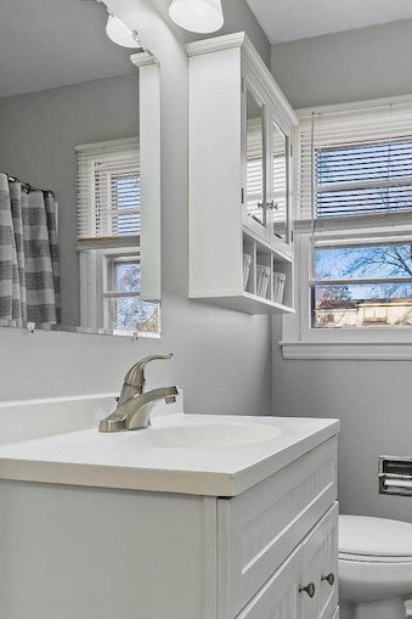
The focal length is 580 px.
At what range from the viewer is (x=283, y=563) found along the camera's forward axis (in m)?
0.95

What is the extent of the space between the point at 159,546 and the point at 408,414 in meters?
1.82

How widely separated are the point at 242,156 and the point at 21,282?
0.91 meters

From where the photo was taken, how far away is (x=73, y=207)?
1291 millimetres

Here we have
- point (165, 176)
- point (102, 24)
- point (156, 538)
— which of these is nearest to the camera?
point (156, 538)

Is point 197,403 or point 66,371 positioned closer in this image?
point 66,371

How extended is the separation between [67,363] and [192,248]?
2.27ft

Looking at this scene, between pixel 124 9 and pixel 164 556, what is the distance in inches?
52.2

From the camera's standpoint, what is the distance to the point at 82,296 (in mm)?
1293

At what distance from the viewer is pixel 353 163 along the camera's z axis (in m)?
2.56

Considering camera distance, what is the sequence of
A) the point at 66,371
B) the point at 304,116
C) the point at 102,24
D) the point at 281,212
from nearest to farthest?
the point at 66,371, the point at 102,24, the point at 281,212, the point at 304,116

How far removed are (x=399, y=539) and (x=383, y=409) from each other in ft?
2.32

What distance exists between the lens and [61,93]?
1280mm

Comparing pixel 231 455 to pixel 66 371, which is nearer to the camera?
pixel 231 455

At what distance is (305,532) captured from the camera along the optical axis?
110 cm

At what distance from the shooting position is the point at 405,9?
8.08ft

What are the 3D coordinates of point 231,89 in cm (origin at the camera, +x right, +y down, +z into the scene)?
(8, -64, 179)

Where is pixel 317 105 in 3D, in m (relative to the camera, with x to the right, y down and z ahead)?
(0.50, -0.88, 2.64)

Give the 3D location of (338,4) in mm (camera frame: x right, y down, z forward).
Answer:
(543, -1213, 2457)

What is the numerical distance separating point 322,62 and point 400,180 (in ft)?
2.13

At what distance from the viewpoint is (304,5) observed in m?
2.48

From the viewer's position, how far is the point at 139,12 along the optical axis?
1.61 m

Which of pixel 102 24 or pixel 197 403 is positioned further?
pixel 197 403
